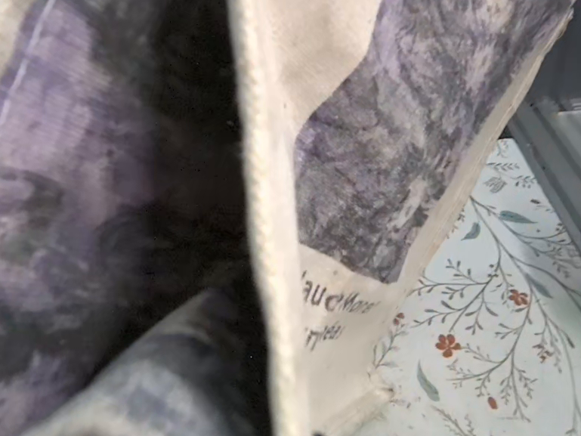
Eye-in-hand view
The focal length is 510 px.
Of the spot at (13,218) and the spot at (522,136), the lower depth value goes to the spot at (13,218).
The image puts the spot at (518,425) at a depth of 366 millimetres.
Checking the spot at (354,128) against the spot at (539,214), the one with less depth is the spot at (354,128).
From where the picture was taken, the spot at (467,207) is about 519 millimetres away.
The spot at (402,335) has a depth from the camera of 424 millimetres.
